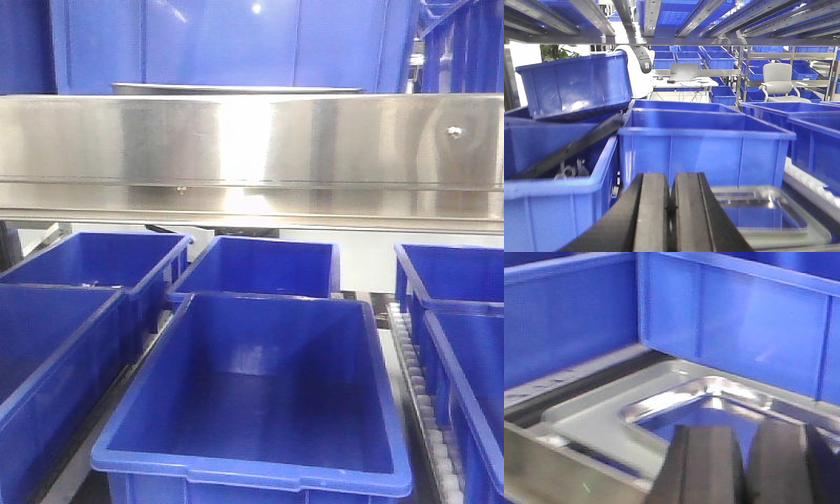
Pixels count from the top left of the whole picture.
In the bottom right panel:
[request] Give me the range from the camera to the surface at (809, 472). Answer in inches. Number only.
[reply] 3.9
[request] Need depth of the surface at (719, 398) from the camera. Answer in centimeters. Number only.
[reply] 71.6
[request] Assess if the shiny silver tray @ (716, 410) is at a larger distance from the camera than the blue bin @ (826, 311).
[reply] Yes
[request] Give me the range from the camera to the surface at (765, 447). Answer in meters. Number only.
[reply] 0.109
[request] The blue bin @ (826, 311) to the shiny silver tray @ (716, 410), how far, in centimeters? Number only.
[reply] 19.0
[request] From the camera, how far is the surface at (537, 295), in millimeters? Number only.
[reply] 736
